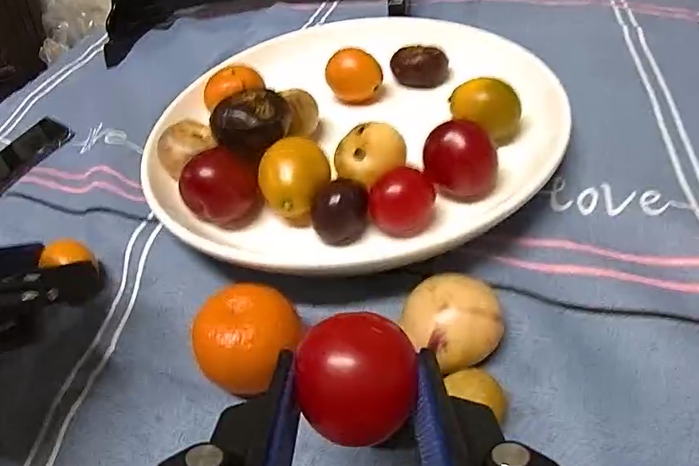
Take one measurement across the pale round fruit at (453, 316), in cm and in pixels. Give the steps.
True size: about 3.9 cm
Edge pixels: (420, 284), (491, 354)
Size in the image = sqrt((491 - 420)^2 + (354 - 284)^2) = 100 px
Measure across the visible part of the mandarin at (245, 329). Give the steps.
True size: about 4.4 cm
Edge pixels: (211, 380), (274, 288)
Size in the image = sqrt((274 - 211)^2 + (380 - 288)^2) = 112 px
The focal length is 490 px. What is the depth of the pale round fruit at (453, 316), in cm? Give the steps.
Depth = focal length * true size / size in the image = 490 * 3.9 / 100 = 19.1 cm
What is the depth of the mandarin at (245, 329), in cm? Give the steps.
Depth = focal length * true size / size in the image = 490 * 4.4 / 112 = 19.2 cm
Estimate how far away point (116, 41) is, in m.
0.496
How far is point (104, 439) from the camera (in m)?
0.186
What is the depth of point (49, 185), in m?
0.333
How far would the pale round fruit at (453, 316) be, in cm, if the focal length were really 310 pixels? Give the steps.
Depth = focal length * true size / size in the image = 310 * 3.9 / 100 = 12.1 cm
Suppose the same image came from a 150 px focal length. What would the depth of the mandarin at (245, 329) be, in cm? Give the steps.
Depth = focal length * true size / size in the image = 150 * 4.4 / 112 = 5.9 cm
